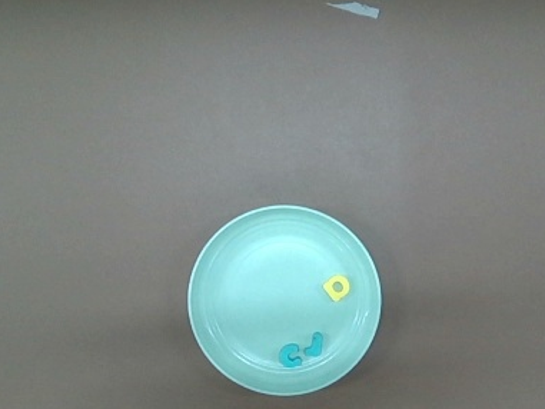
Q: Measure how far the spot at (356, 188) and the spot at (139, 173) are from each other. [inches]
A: 9.0
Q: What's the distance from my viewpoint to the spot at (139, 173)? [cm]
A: 59.8
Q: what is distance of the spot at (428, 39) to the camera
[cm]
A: 58.6
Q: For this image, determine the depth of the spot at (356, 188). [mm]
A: 588
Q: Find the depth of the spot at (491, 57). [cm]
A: 58.3
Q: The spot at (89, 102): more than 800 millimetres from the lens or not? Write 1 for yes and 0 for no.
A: 0
